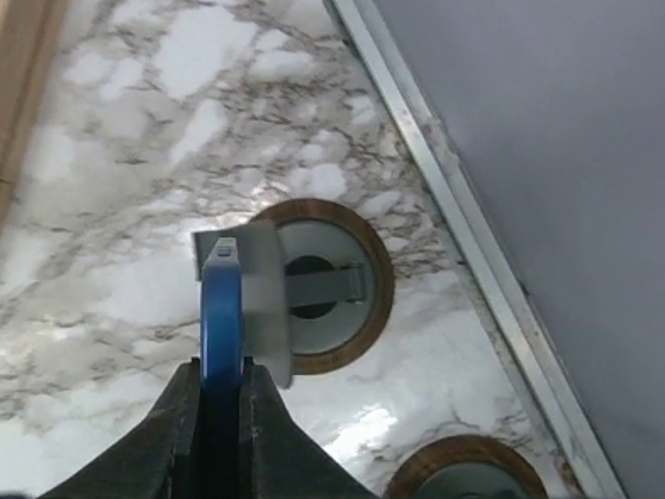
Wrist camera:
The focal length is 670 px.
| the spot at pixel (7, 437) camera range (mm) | 337 |
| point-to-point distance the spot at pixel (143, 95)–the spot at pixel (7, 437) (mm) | 198 |
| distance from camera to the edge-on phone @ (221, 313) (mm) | 123 |
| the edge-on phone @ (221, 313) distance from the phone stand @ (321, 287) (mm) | 217 |
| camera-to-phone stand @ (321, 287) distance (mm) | 339 |
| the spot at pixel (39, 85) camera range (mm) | 336 |
